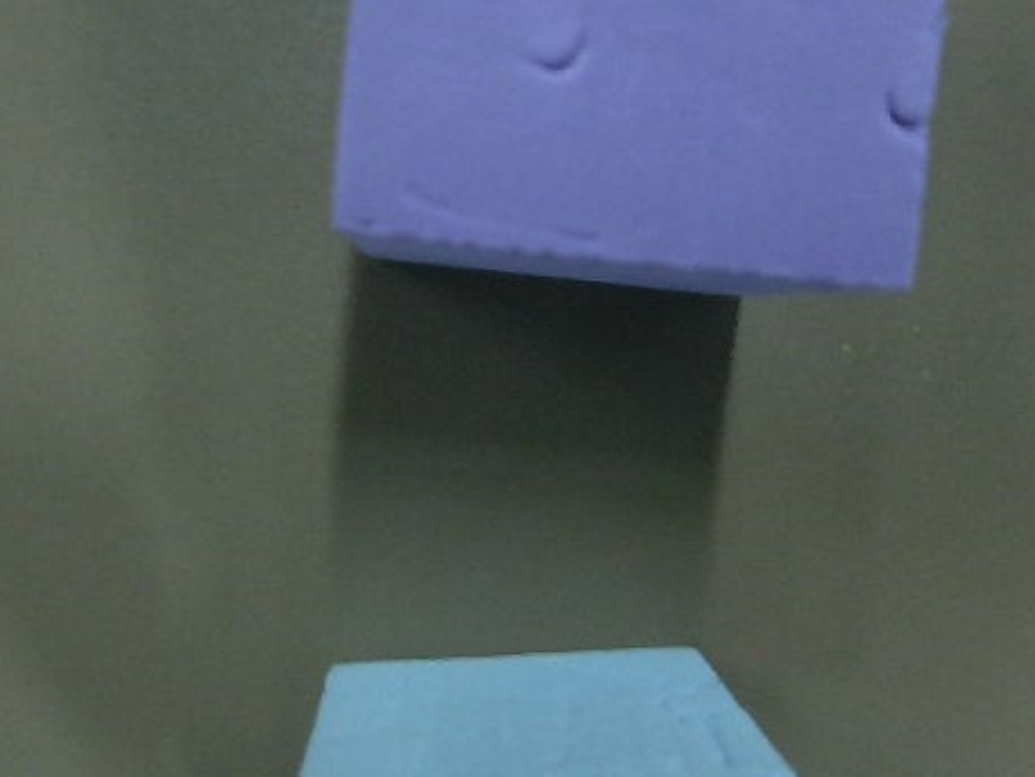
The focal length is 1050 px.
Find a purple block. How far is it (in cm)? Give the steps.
Pixel: (642, 55)
Endpoints: (352, 19), (936, 73)
Apparent span = sqrt((936 - 352)^2 + (73 - 19)^2) = 586 px
Real span: about 6.0 cm
Depth = focal length * real span / apparent span = 1050 * 6.0 / 586 = 10.8 cm
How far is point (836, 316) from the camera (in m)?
0.17
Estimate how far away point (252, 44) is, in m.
0.16
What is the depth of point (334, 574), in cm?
17.0
